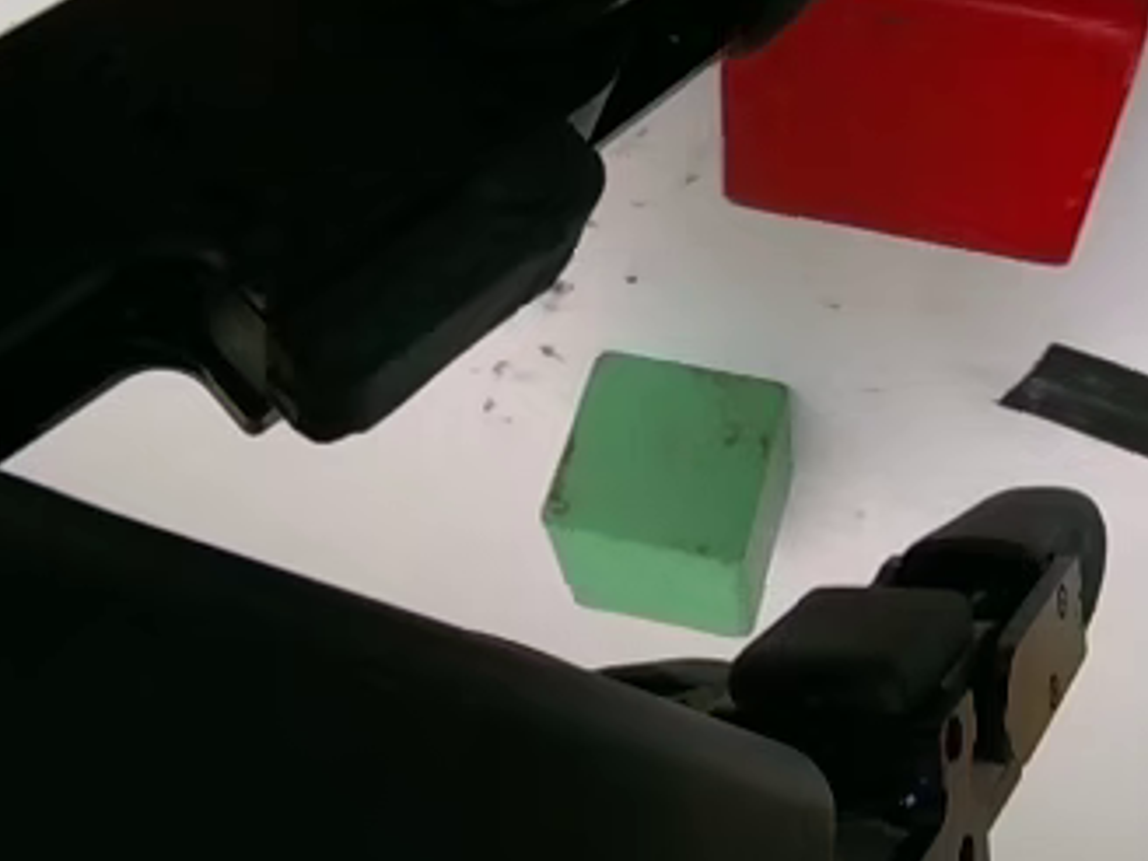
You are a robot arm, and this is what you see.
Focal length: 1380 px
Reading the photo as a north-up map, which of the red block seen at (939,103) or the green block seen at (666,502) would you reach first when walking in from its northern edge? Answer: The red block.
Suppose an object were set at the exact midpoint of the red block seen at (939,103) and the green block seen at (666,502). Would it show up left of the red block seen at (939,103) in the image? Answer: Yes.
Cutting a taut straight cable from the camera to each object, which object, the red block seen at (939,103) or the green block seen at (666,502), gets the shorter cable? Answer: The red block.
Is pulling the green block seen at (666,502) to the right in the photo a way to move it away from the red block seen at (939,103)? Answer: No.
